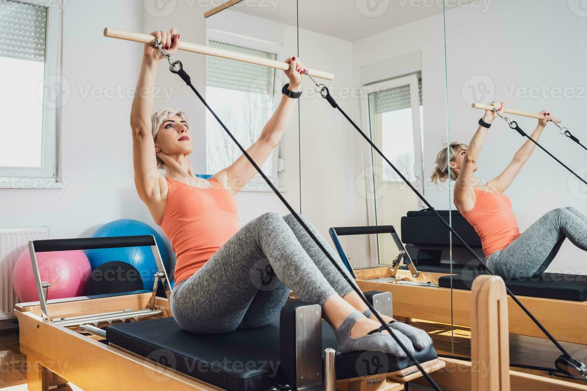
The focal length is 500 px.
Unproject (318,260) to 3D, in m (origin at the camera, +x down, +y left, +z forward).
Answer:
(0.18, -0.07, 1.37)

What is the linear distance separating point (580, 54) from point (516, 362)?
1.17 m

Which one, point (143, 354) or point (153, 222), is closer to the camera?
point (143, 354)

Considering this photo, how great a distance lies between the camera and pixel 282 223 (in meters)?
1.32

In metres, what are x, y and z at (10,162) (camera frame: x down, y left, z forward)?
(-0.24, 2.05, 3.60)

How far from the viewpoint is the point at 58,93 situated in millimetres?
3766

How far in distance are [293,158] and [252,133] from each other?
1.70 ft

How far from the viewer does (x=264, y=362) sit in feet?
4.15

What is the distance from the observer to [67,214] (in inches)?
147

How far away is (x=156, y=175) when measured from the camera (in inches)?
68.5

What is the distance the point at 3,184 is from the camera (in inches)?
136

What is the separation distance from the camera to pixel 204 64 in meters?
3.81

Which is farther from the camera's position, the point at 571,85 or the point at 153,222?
the point at 153,222

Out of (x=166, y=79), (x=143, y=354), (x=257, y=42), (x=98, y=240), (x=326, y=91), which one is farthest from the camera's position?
(x=166, y=79)

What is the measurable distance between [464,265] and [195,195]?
45.2 inches

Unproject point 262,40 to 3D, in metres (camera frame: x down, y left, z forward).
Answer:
(-1.04, 0.20, 3.31)

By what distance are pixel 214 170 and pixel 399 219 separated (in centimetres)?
191

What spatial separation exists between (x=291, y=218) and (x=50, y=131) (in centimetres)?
294

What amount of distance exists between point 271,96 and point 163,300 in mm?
1605

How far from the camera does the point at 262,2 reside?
11.0 feet

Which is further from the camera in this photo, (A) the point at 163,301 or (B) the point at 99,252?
(B) the point at 99,252

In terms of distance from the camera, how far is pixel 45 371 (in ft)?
6.84

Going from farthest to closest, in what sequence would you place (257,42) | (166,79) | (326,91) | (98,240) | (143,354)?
(166,79) → (257,42) → (98,240) → (326,91) → (143,354)
